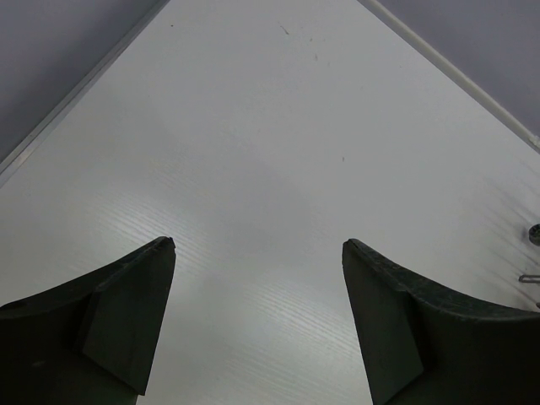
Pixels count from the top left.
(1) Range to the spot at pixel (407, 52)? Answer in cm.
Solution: 50.2 cm.
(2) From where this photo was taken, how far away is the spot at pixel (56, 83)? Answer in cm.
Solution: Depth: 32.3 cm.
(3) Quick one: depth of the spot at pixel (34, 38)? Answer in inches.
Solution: I'd say 10.9 in.
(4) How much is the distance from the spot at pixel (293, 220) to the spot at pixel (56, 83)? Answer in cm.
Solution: The distance is about 28.2 cm.
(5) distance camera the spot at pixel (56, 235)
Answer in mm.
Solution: 300 mm.
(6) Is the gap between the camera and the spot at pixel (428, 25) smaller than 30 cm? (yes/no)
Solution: no
